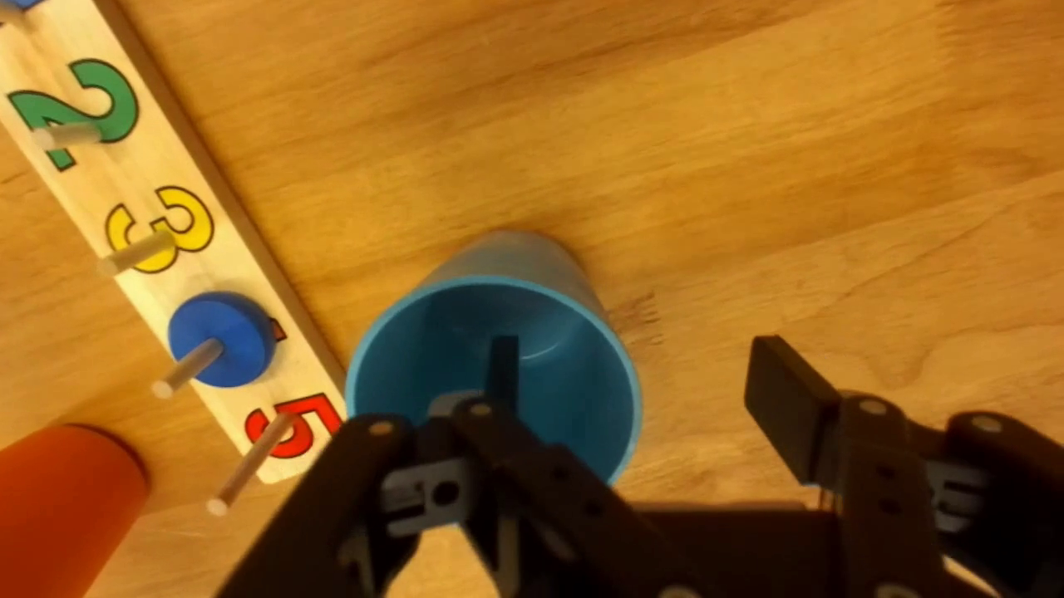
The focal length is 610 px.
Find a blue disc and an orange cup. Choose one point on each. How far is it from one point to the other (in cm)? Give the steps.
Blue disc: pixel (223, 316), depth ≈ 22.3 cm
Orange cup: pixel (71, 472), depth ≈ 24.3 cm
Gap in the image plane ≈ 9.4 cm
Depth gap = 24.3 - 22.3 = 2.0 cm
Straight-line distance = √(gap in the image plane² + depth gap²) = √(9.4² + 2.0²) = 9.6 cm
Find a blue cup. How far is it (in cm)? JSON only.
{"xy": [419, 360], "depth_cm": 20.6}
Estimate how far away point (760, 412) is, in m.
0.159
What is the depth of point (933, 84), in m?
0.199
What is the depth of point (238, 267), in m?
0.226
